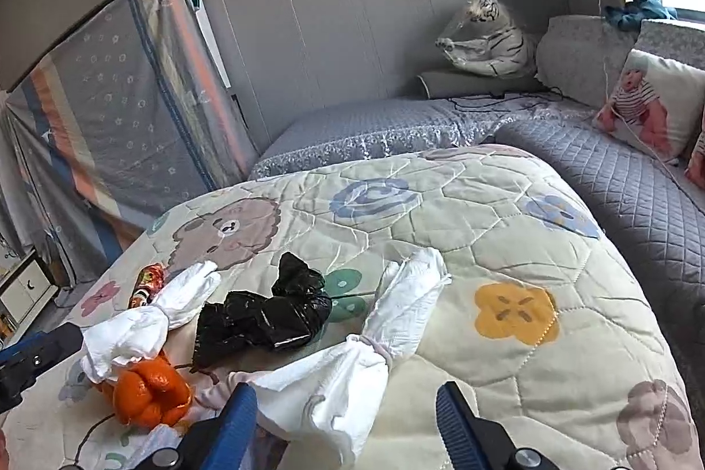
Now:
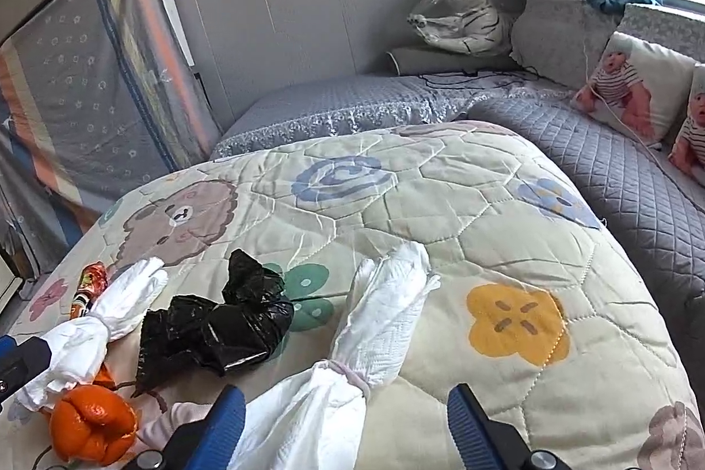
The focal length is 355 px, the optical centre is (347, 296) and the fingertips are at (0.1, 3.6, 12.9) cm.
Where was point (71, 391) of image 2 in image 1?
[136, 364]
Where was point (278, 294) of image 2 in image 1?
[320, 289]
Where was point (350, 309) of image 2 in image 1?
[377, 299]
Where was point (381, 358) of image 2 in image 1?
[401, 334]
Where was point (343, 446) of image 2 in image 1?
[369, 397]
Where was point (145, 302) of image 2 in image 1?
[200, 298]
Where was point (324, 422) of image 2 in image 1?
[354, 374]
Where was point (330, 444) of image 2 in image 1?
[358, 394]
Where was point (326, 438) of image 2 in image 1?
[355, 388]
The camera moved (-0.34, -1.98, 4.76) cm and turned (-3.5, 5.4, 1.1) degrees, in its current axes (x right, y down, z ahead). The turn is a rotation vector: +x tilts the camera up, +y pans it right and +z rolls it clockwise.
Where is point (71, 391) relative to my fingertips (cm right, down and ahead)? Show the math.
In image 1: (136, 364)
Lens distortion: too large to triangulate
Depth ≈ 16.3 cm
Right of the camera ≈ -17.0 cm
Down from the camera ≈ 5.8 cm
From the fingertips = (right, down, depth) - fingertips = (-17.0, 5.8, 16.3) - (0.1, 3.6, 12.9) = (-17.1, 2.2, 3.4) cm
Is that point where the fingertips would close? no
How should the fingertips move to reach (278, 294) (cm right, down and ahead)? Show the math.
In image 1: (320, 289)
Lens distortion: small
Corrected for the turn = (320, 289) rotated by (3.5, -5.4, -1.1) degrees = (286, 268)
Parallax in y = 268 - 294 = -26 px
Pixels from centre = 268 - 296 = -28 px
Depth = (focal length × move down - pixels from centre × move ahead) / parallax = (355 × (-1.98) - (-28) × 4.76) / (-26) = (-702.9 - (-133.28)) / (-26) = -569.62 / (-26) = 21.9 cm
Right of the camera = (x - centre x) × depth / focal length = (278 - 347) × 21.9 / 355 = -4.3 cm
Down from the camera = (y - centre y) × depth / focal length = (294 - 296) × 21.9 / 355 = -0.1 cm
From the fingertips = (right, down, depth) - fingertips = (-4.3, -0.1, 21.9) - (0.1, 3.6, 12.9) = (-4.4, -3.7, 9.0) cm
Is that point where the fingertips would close? no
